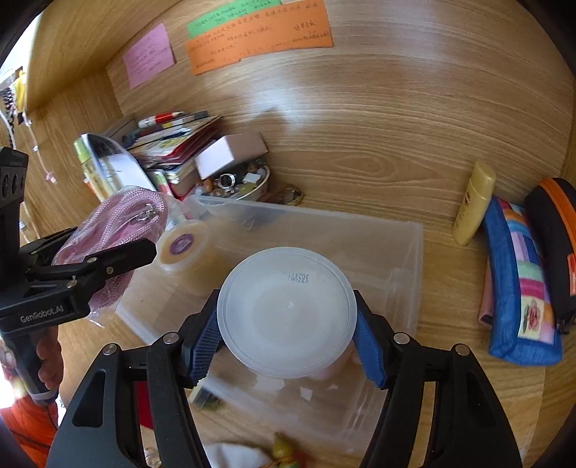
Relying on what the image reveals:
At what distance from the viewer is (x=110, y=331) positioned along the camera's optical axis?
8.61 inches

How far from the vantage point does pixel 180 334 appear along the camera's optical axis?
0.076 metres

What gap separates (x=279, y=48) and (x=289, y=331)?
0.906 feet

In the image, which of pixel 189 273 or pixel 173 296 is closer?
pixel 189 273

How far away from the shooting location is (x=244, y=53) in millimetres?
203

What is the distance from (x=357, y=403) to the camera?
5.38 inches

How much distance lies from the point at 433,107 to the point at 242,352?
0.271 meters

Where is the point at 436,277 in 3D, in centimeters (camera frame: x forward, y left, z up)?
(19.8, -16.4, -4.2)

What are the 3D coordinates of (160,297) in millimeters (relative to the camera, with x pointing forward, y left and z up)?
(248, 159, -75)

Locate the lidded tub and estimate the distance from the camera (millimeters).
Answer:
(288, 313), 92 millimeters

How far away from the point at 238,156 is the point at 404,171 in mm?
205

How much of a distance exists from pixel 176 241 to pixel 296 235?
12.5cm

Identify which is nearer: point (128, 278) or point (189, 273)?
point (128, 278)

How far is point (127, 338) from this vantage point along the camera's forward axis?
0.209 m

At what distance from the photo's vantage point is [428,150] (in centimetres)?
20.4

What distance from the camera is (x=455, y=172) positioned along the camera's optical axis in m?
0.202

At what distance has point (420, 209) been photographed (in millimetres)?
261

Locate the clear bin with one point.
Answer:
[407, 259]

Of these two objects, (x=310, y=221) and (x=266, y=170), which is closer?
(x=310, y=221)
